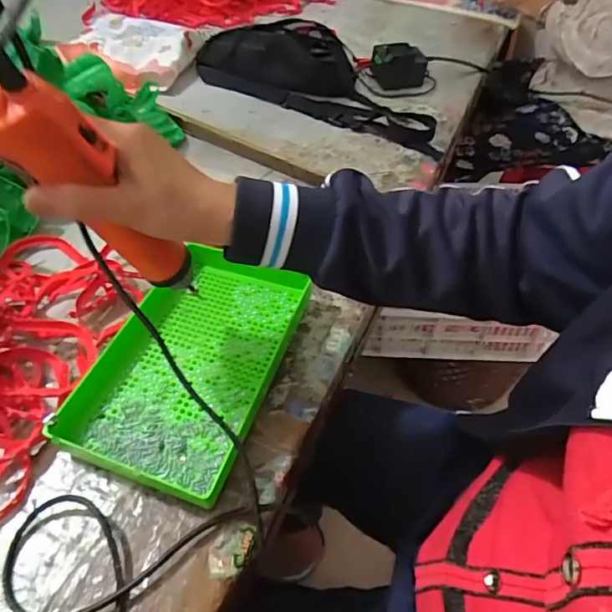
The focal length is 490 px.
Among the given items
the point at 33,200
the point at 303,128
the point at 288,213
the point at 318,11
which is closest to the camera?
the point at 33,200

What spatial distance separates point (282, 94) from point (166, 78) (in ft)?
0.63

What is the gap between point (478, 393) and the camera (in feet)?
3.86

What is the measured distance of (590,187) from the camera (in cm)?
30.1

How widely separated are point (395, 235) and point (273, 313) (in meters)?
0.20

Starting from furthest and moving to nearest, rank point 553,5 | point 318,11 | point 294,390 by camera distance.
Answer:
point 318,11, point 553,5, point 294,390

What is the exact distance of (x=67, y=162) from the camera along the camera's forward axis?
280 mm

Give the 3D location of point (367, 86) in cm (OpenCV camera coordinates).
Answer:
(10.5, -37.6, 84.7)

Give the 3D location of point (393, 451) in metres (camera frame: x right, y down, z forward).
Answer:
(0.092, 0.154, 0.524)

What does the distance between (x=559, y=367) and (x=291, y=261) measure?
0.19m

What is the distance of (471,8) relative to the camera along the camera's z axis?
114.4 centimetres

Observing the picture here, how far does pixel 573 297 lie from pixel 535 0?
1057mm

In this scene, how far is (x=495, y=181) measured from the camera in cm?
123.0

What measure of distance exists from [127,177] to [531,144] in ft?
3.50

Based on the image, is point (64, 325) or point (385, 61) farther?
point (385, 61)

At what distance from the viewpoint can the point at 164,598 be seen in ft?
1.16

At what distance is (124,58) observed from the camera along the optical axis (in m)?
0.83

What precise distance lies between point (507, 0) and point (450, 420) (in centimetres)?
97.1

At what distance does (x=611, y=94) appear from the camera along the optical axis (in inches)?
39.53

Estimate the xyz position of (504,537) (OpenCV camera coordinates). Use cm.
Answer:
(13.7, 15.9, 34.0)

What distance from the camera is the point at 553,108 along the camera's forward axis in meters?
1.09

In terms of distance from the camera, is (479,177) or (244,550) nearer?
(244,550)

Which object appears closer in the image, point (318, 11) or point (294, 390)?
point (294, 390)
